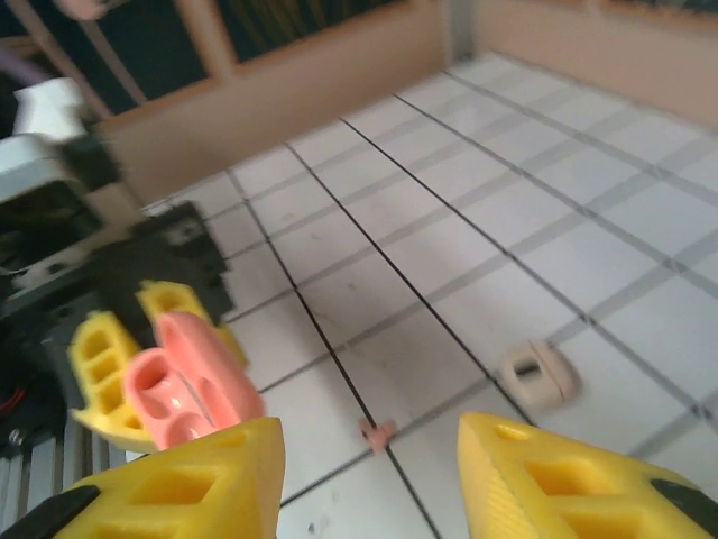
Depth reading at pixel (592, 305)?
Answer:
382 mm
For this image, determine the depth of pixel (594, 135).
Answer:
546 mm
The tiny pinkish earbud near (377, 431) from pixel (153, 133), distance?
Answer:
582 mm
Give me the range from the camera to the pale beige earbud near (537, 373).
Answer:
325 mm
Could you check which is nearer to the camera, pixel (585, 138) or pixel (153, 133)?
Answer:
pixel (585, 138)
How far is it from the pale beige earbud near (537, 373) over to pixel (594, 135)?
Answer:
367 mm
